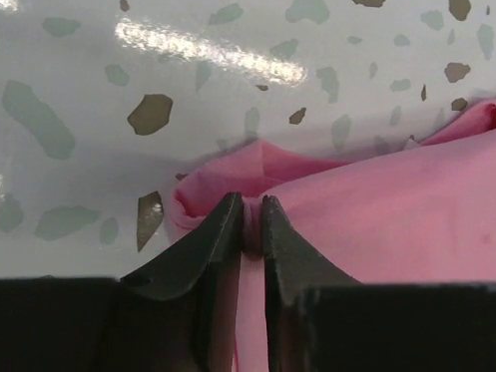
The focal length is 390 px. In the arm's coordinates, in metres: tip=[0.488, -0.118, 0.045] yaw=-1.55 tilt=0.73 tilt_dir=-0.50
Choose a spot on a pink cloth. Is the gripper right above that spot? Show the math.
Pink cloth: pixel (467, 206)
Spot straight below the gripper: (251, 202)
Error right in the picture ≈ 0.124 m
Error up in the picture ≈ -0.023 m
Picture right, in the arm's axes = (cos(yaw), sin(yaw)) = (cos(-1.55), sin(-1.55)) = (0.021, -1.000)
Picture up, in the arm's axes = (-sin(yaw), cos(yaw)) = (1.000, 0.021)
Move = error right · picture right + error up · picture up = 0.124 · (0.021, -1.000) + (-0.023) · (1.000, 0.021) = (-0.020, -0.124) m
Goal = tip + move = (0.488, -0.118) + (-0.020, -0.124) = (0.468, -0.242) m
Length of the move = √((-0.020)² + (-0.124)²) = 0.126 m
Lined up (within 0.02 m)? 0.126 ≥ 0.02, so no
